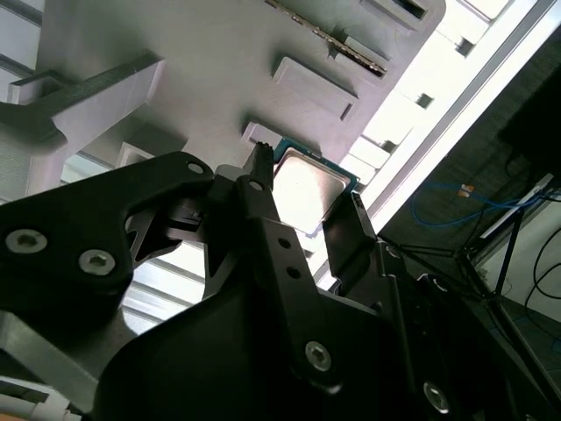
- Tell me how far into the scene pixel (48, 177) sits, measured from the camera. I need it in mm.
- It's roughly 122 millimeters from the lens.
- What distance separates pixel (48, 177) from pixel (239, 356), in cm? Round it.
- Looks like 10 centimeters.
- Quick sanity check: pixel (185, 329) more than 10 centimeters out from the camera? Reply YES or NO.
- NO
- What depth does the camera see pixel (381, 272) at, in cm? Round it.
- Pixel (381, 272) sits about 11 centimeters away.
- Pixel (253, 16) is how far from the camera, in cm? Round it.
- Somewhere near 21 centimeters.
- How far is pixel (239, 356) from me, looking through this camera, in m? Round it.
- About 0.06 meters.
